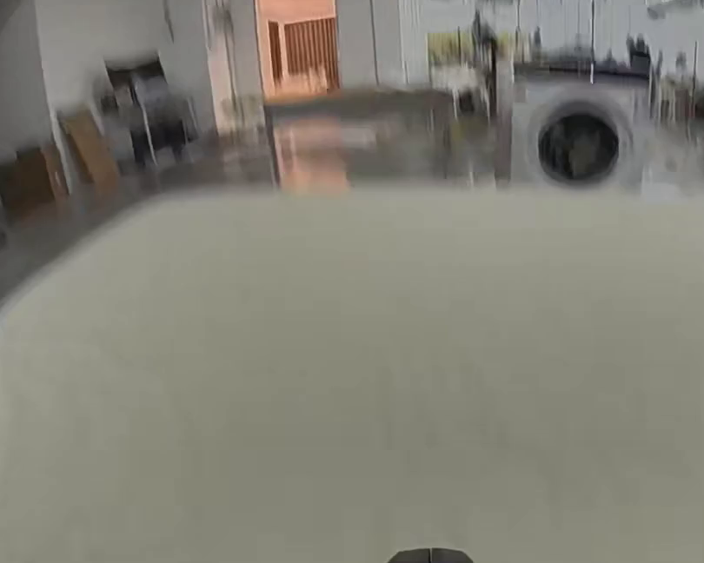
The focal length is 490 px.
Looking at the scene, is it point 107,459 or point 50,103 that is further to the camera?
point 50,103

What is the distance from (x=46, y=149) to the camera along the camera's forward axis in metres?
4.290

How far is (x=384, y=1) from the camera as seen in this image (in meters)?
5.864

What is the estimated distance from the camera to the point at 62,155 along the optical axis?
451.2 cm

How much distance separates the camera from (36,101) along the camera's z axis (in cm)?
426.2

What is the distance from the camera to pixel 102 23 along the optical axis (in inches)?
190.43

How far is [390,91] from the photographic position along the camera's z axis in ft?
5.675

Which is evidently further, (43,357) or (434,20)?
(434,20)

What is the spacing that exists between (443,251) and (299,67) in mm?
6582

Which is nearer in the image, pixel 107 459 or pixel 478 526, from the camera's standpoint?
pixel 478 526

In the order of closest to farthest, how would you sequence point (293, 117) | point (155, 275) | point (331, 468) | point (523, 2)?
point (331, 468), point (155, 275), point (293, 117), point (523, 2)

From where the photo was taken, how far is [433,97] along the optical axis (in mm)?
1732

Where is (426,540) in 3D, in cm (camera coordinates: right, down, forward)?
(3.9, 14.7, 25.0)

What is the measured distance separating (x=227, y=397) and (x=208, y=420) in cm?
2.9

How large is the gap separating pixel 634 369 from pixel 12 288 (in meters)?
2.935

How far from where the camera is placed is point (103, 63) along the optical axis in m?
4.976

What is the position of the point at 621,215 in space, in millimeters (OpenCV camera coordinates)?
(441, -121, 731)

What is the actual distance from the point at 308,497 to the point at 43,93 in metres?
5.437

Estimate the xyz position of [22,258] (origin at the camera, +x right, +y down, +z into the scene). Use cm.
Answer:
(-220.1, -21.1, 285.5)

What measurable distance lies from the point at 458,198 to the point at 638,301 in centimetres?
42.8

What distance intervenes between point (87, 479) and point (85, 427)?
0.213 ft

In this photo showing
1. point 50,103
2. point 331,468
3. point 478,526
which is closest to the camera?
point 478,526

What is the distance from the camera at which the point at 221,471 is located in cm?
31.5
